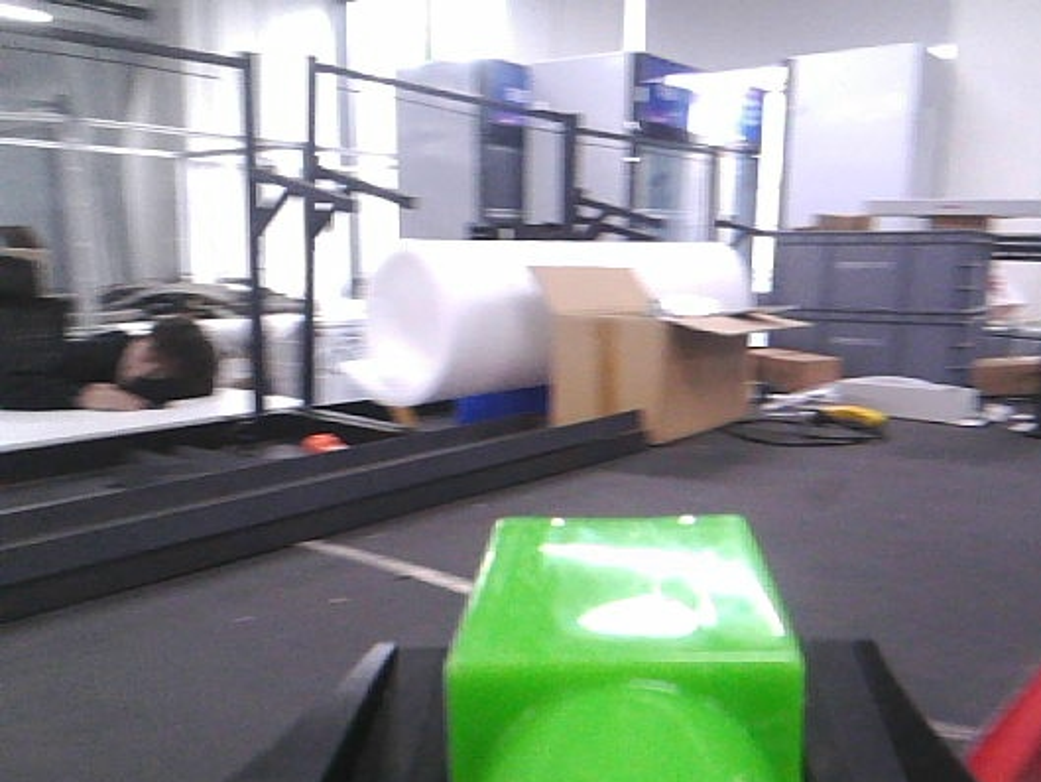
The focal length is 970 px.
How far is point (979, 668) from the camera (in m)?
0.914
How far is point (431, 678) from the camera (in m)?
0.120
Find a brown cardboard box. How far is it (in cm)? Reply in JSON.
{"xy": [622, 355], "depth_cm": 192.4}
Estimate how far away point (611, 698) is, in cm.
9.3
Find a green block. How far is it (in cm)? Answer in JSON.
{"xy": [626, 668], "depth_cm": 9.5}
